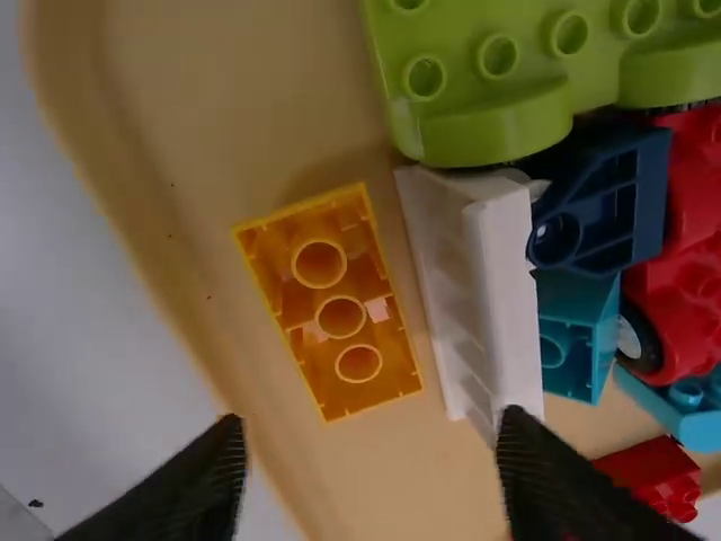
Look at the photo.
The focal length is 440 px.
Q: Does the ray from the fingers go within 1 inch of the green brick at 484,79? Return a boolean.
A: False
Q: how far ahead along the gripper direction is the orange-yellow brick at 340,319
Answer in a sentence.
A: Depth-wise, along the approach, the orange-yellow brick at 340,319 lies in front of the fingers by 3.3 centimeters.
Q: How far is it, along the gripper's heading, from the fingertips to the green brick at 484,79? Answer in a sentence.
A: Measured along the approach axis, the fingertips are short of the green brick at 484,79 by 3.4 centimeters.
